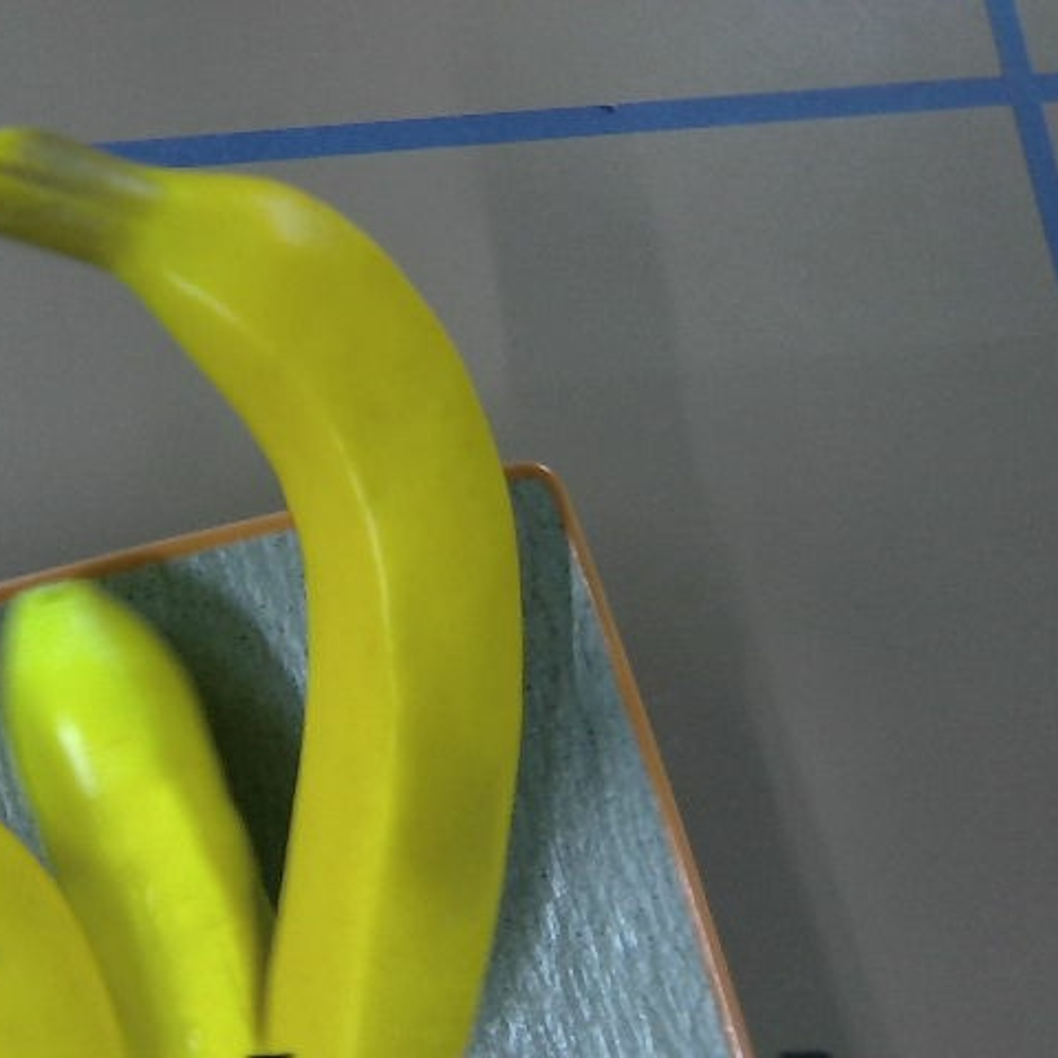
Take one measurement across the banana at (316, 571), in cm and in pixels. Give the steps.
Real span ≈ 15.9 cm
Edge pixels: (169, 171), (476, 1005)
Apparent span = √((476 − 169)² + (1005 − 171)²) = 889 px
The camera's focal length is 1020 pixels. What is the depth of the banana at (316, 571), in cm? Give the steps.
Depth = focal length × real span / apparent span = 1020 × 15.9 / 889 = 18.2 cm
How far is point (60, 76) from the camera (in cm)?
30.3
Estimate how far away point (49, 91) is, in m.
0.302
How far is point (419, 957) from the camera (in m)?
0.177
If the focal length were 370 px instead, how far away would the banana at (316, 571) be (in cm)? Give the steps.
Depth = focal length × real span / apparent span = 370 × 15.9 / 889 = 6.6 cm
